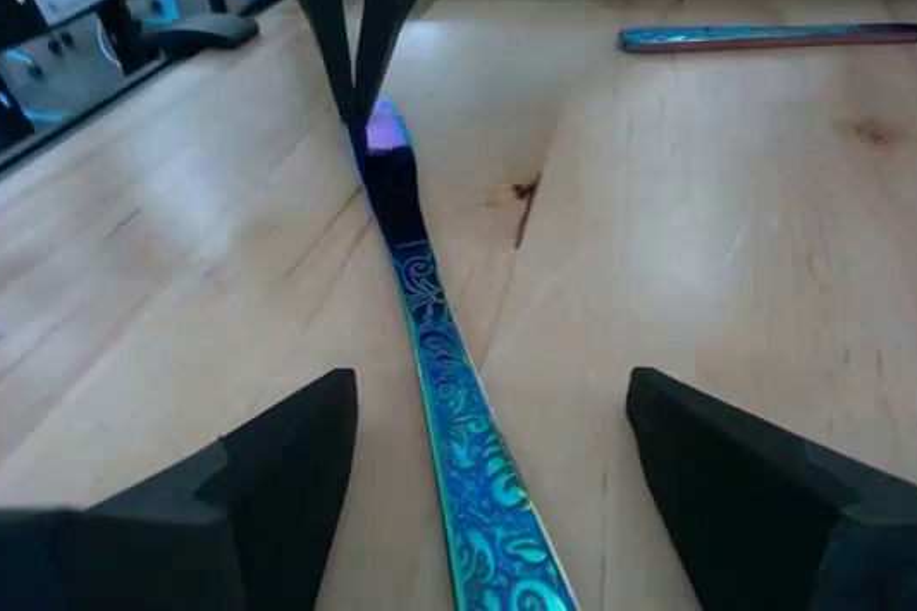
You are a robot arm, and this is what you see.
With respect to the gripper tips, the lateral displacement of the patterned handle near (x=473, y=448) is 6 mm to the left.
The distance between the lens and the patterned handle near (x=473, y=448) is 92 mm.
